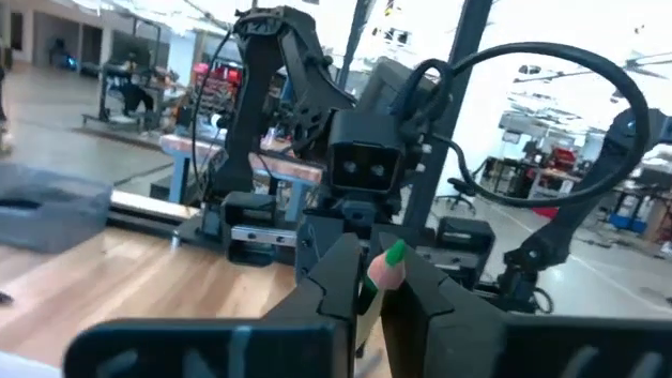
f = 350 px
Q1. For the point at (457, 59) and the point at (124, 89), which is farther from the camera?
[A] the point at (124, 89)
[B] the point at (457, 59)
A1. A

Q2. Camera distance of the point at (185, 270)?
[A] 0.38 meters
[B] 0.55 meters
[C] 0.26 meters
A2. B

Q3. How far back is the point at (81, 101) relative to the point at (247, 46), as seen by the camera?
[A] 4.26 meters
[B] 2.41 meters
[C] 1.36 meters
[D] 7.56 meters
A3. A

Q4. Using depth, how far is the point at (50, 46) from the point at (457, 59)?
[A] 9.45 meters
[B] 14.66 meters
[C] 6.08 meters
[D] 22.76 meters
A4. C

